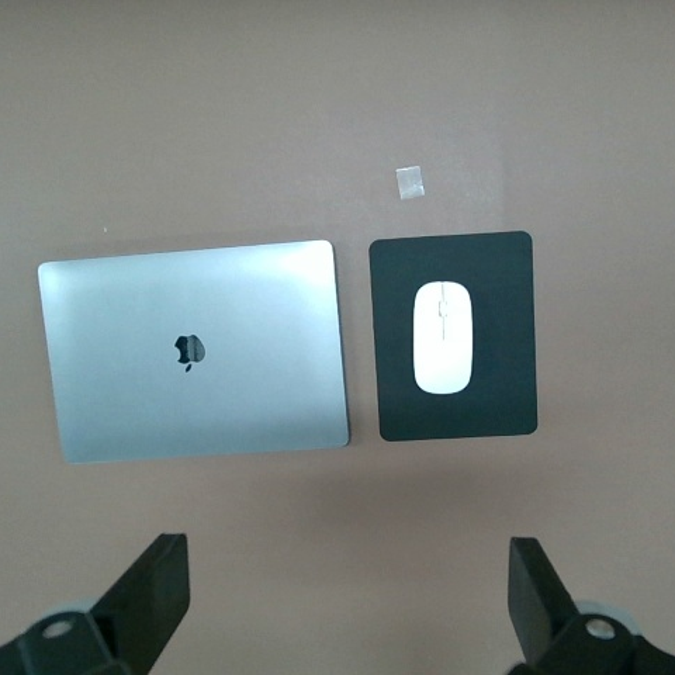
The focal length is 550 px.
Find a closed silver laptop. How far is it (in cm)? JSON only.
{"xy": [193, 352], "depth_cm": 55.5}
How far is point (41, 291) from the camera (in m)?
0.554
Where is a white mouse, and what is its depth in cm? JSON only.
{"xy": [442, 338], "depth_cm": 55.4}
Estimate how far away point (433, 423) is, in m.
0.566
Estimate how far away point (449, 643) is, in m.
0.594
